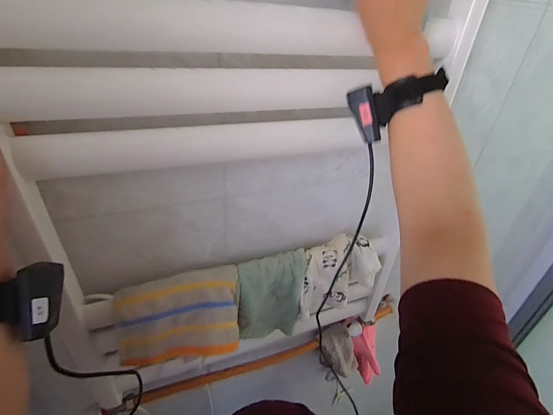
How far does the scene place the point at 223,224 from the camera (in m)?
0.52

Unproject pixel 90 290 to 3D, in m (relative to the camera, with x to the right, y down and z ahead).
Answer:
(-0.290, 0.129, 0.460)

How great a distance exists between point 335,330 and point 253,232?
40.1 cm

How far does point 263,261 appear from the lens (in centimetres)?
52.7

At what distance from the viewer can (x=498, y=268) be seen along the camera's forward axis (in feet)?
3.82

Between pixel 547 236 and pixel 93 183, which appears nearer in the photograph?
pixel 93 183

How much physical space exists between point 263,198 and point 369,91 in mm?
249

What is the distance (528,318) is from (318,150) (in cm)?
121.0

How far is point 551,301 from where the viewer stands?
1.07 meters

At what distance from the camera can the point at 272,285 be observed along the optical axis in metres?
0.53

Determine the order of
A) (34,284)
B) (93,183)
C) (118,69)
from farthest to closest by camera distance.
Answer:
(93,183) → (118,69) → (34,284)

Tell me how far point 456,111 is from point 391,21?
370 mm

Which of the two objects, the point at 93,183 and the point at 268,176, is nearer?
the point at 93,183

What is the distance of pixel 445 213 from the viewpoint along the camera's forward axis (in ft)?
1.00

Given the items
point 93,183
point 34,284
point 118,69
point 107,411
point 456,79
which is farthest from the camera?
point 107,411

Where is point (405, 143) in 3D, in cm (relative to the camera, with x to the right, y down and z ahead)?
(14.7, -7.2, 33.4)

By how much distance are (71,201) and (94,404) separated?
41.9 centimetres

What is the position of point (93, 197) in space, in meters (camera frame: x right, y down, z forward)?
(-0.252, -0.014, 0.407)

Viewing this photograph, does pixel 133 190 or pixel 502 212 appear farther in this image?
pixel 502 212

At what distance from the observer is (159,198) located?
0.46 metres

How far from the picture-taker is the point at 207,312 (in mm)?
469

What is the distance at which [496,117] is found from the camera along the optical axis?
626mm

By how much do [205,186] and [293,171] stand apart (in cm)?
15.2
